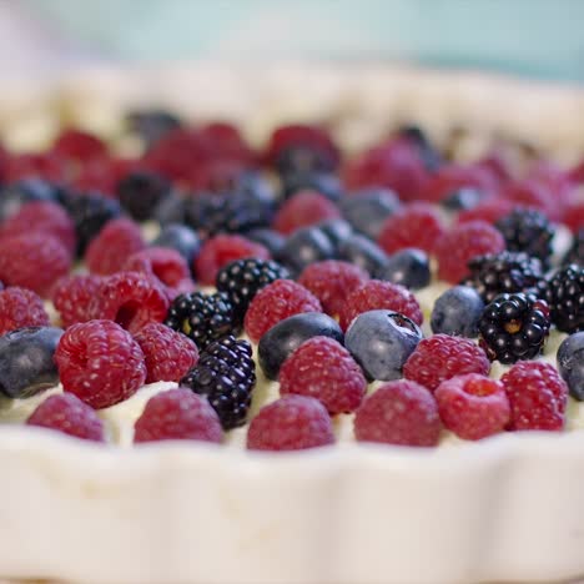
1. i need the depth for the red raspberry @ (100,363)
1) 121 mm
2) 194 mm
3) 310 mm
3
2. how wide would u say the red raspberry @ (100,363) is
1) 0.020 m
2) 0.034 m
1
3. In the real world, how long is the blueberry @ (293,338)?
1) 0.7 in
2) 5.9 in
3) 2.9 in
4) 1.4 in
1
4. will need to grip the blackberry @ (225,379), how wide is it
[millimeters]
16 mm
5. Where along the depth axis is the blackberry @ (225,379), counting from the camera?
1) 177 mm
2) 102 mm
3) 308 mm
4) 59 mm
3
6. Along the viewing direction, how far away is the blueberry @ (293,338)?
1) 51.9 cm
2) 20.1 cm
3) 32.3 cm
3
